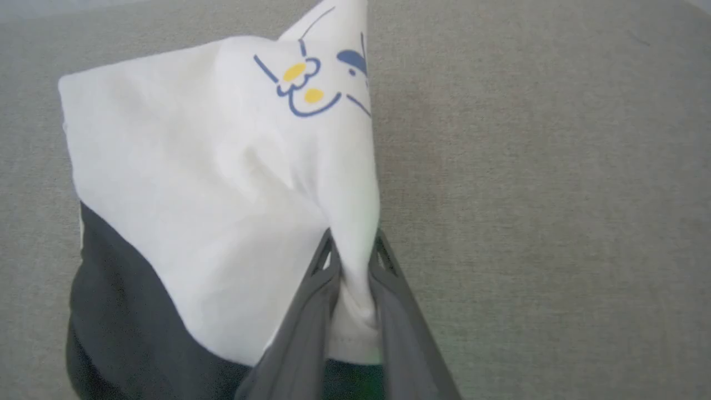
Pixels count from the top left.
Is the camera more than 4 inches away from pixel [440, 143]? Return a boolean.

true

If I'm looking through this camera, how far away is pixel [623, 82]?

roughly 7.4 inches

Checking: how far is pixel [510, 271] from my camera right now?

roughly 5.7 inches

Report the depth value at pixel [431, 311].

roughly 5.5 inches

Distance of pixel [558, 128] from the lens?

roughly 6.8 inches

